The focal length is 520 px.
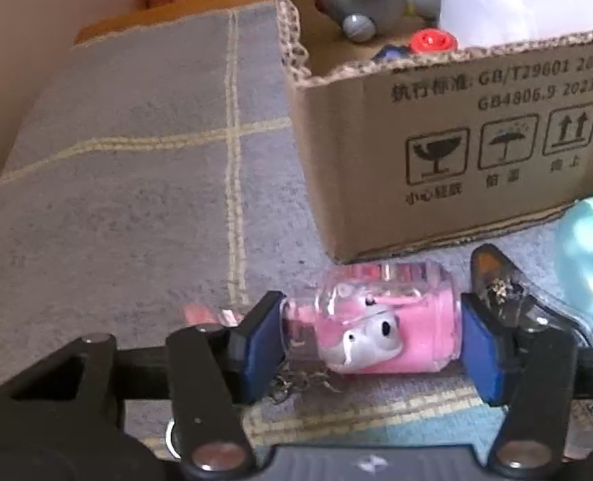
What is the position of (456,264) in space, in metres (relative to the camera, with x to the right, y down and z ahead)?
(0.056, 0.009, 0.176)

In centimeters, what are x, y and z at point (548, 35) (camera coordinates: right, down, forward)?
(10.0, -8.1, 17.9)

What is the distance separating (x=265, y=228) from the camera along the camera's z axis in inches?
7.94

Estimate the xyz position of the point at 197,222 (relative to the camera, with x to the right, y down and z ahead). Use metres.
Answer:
(-0.040, -0.007, 0.209)

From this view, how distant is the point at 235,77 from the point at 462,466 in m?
0.258

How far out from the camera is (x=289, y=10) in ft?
0.514

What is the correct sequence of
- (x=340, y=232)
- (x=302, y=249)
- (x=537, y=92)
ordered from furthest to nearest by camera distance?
(x=302, y=249) → (x=340, y=232) → (x=537, y=92)

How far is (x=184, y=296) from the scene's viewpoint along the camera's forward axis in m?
0.185

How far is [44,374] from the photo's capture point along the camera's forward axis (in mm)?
83

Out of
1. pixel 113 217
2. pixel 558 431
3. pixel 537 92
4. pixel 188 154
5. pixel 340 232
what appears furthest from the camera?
pixel 188 154

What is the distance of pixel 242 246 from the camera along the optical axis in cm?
19.8

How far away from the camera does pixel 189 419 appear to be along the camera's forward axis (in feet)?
0.240

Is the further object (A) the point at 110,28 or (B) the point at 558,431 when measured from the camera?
(A) the point at 110,28

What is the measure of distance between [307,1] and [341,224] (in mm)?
200

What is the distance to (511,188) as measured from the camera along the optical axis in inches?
6.52

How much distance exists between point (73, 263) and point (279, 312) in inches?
4.44

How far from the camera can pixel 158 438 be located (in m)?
0.148

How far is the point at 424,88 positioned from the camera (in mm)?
131

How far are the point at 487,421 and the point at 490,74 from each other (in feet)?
0.330

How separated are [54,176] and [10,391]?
0.626 ft

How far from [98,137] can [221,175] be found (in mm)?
83

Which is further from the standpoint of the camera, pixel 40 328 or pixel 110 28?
pixel 110 28

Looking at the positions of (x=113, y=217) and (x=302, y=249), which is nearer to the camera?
(x=302, y=249)
